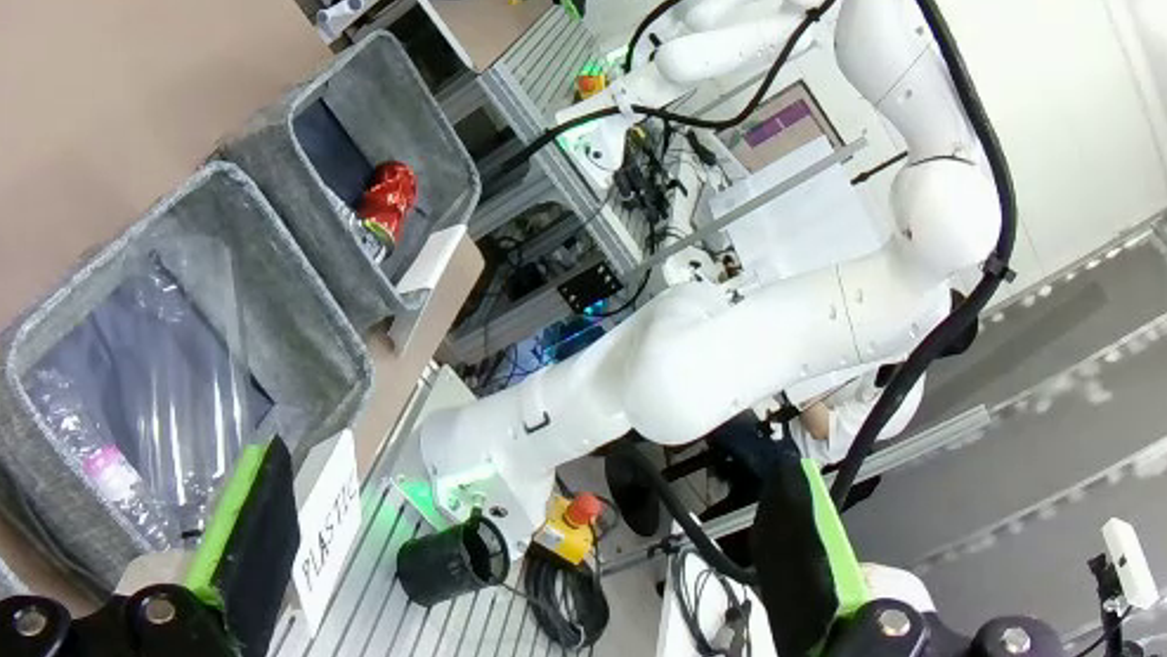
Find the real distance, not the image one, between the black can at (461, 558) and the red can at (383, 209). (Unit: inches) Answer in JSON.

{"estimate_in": 15.1}

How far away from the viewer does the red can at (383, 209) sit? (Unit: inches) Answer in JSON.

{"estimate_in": 33.9}

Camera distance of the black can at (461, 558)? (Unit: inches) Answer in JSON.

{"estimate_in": 35.2}

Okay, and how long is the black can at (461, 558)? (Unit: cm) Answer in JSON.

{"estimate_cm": 12.5}

